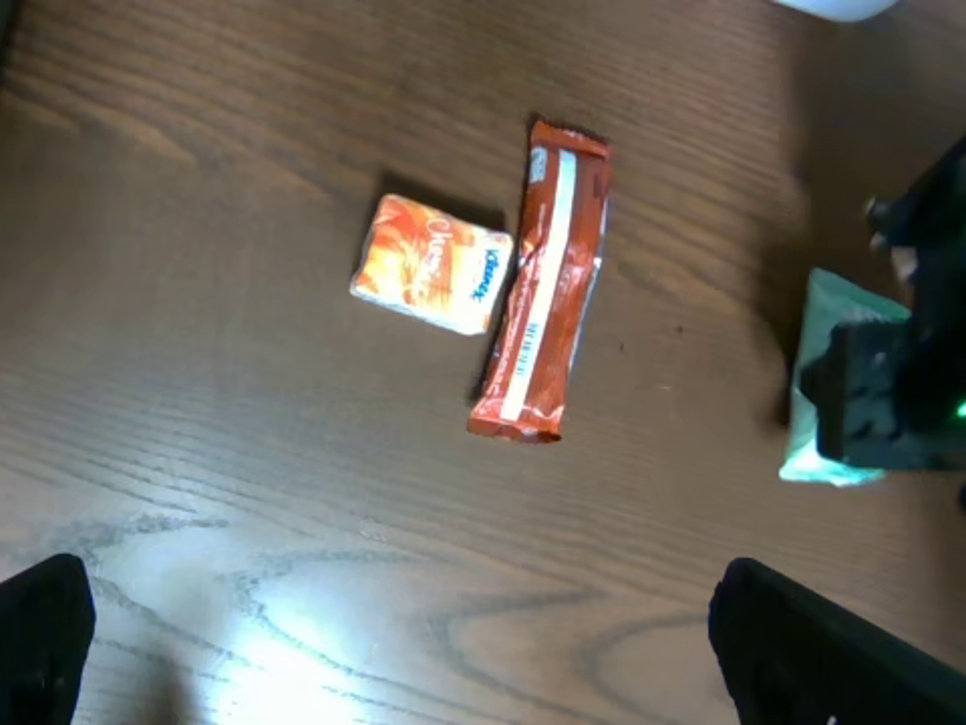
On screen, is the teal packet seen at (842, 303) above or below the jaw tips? Above
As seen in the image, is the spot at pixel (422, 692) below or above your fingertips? Below
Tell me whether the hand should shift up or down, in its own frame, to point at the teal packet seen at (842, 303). down
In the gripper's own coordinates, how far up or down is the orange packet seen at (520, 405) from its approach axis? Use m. down 0.101
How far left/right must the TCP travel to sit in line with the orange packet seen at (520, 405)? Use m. right 0.065
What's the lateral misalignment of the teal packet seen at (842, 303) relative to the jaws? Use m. right 0.259
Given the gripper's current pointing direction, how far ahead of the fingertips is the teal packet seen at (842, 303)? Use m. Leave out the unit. 0.284
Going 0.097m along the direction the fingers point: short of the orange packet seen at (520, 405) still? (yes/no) Yes
